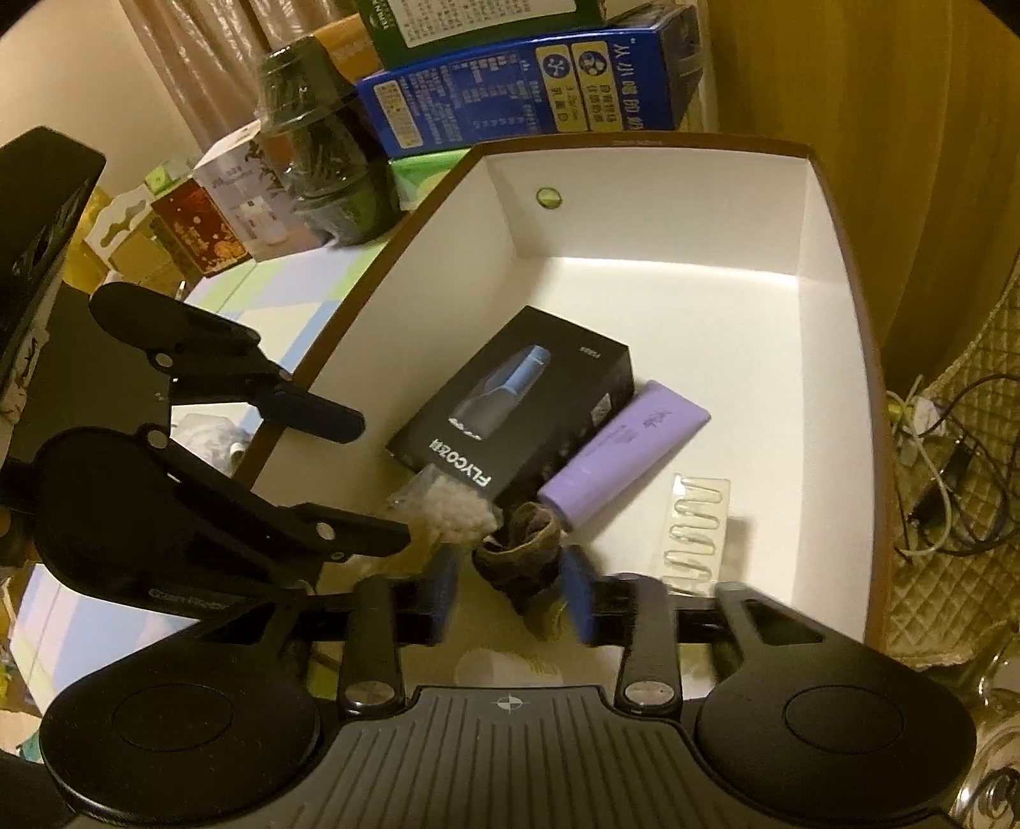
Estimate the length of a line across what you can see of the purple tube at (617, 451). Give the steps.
Real span ≈ 3.2 cm
Opposite edges: (599, 432), (640, 474)
Span in the image = sqrt((640 - 599)^2 + (474 - 432)^2) = 59 px
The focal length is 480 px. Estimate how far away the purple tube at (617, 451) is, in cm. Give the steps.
Depth = focal length * real span / span in the image = 480 * 3.2 / 59 = 26.0 cm
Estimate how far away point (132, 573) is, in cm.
8.7
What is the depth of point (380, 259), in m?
0.253
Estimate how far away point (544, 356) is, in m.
0.268
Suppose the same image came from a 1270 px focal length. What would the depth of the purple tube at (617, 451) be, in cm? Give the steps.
Depth = focal length * real span / span in the image = 1270 * 3.2 / 59 = 68.9 cm
